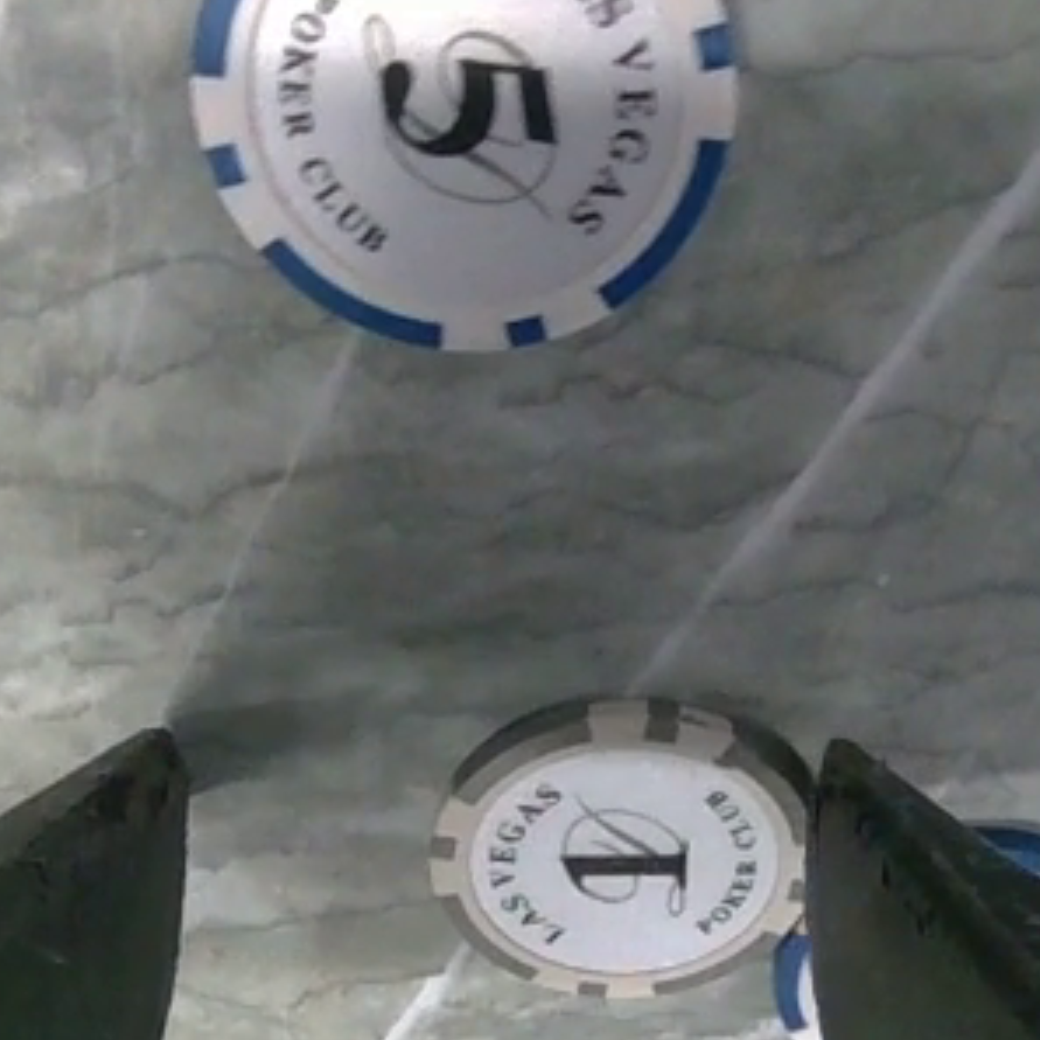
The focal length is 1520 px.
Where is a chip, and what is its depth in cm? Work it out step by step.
Pixel: (463, 43)
Opposite edges: (194, 78), (733, 78)
Apparent size = 733 − 194 = 539 px
Physical size ≈ 4.0 cm
Depth = focal length × physical size / apparent size = 1520 × 4.0 / 539 = 11.3 cm
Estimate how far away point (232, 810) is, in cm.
15.5
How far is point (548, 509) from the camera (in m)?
0.14
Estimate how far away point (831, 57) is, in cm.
11.3
